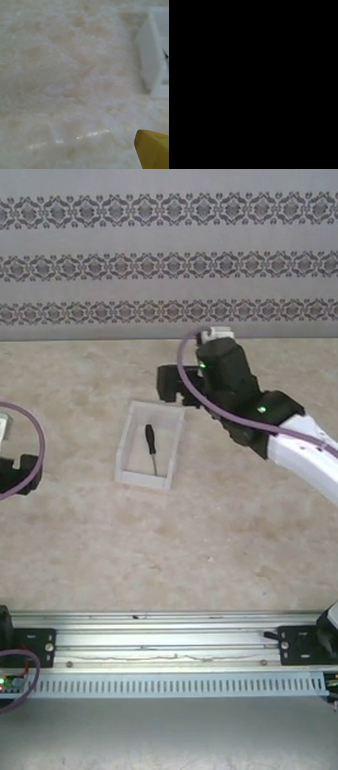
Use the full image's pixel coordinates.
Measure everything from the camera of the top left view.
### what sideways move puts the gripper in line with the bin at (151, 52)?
right: 16.6 cm

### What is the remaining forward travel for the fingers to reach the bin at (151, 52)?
20.2 cm

